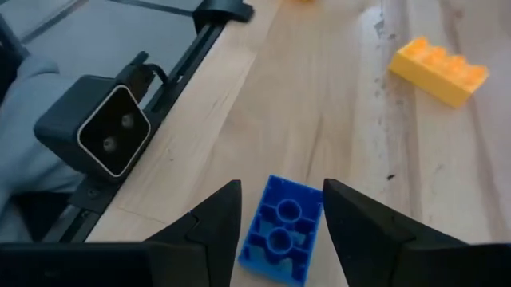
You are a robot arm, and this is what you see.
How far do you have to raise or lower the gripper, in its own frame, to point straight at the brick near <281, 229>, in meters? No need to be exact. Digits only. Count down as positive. 0.03
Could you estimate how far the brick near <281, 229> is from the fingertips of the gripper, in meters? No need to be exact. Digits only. 0.03
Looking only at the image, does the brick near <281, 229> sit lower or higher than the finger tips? lower
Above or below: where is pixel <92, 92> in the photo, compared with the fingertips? above
